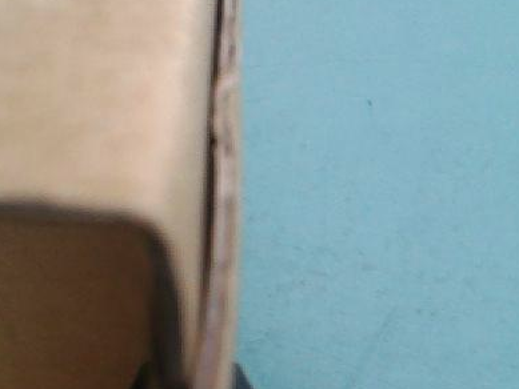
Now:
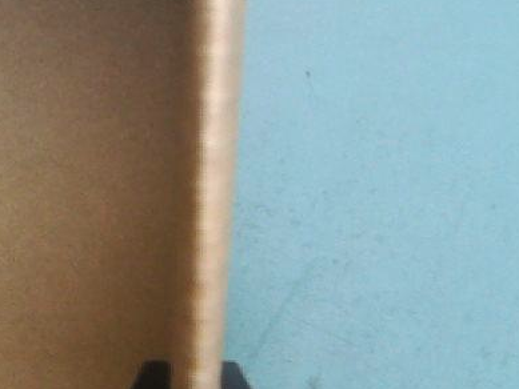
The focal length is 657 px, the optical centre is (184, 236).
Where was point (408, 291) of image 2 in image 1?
[509, 342]
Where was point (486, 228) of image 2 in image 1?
out of view
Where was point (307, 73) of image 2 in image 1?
[369, 102]
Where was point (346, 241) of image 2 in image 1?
[429, 286]
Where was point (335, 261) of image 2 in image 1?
[418, 310]
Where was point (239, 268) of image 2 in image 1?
[306, 322]
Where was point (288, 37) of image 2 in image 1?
[346, 65]
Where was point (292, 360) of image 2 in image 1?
out of view
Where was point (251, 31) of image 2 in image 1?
[304, 60]
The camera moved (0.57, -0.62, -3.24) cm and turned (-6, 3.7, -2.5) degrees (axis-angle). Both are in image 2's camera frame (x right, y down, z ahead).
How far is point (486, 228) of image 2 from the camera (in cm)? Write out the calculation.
Same point in image 1: out of view, so can't triangulate
Depth: about 30.4 cm
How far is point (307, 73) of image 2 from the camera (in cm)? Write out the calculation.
Same point in image 1: (369, 102)
Lens distortion: small
Corrected for the turn = (369, 102) rotated by (6, -3.7, 2.5) degrees = (335, 39)
Parallax in y = 39 - 73 = -34 px
Pixels from centre = 39 - 236 = -197 px
Depth = (focal length * move down - pixels from centre * move ahead) / parallax = (657 * (-0.62) - (-197) * (-3.24)) / (-34) = (-407.34 - 638.28) / (-34) = -1045.62 / (-34) = 30.8 cm
